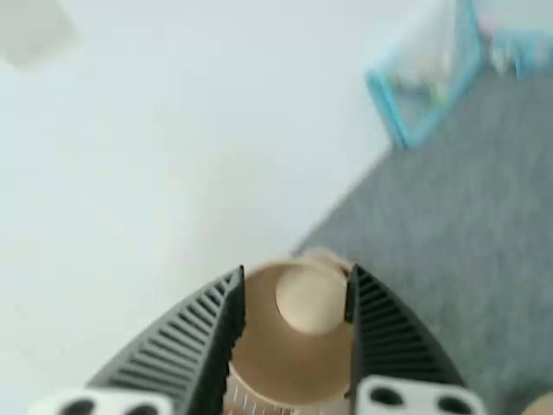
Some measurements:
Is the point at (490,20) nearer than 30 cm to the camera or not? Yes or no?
No.
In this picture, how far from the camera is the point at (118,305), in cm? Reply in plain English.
The camera sees the point at (118,305) at a depth of 42 cm.
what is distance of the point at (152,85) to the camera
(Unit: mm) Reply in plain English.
The point at (152,85) is at a depth of 364 mm.
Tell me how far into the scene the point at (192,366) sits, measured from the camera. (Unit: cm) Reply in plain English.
Looking through the camera, the point at (192,366) is about 8 cm away.
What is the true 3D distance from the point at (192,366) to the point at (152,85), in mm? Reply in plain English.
The point at (192,366) and the point at (152,85) are 333 mm apart.
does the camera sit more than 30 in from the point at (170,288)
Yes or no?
No.
